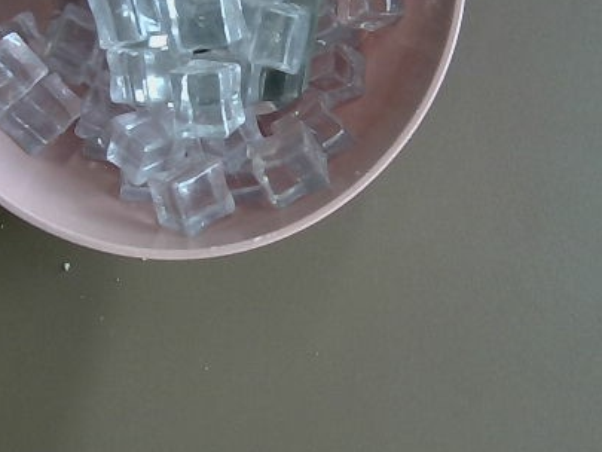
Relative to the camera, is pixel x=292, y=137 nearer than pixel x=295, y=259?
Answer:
Yes
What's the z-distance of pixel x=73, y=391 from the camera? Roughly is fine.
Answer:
About 335 mm from the camera.
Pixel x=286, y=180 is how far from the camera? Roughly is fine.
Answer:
It's about 256 mm away.
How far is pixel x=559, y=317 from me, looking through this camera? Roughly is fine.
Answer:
It's roughly 353 mm from the lens.
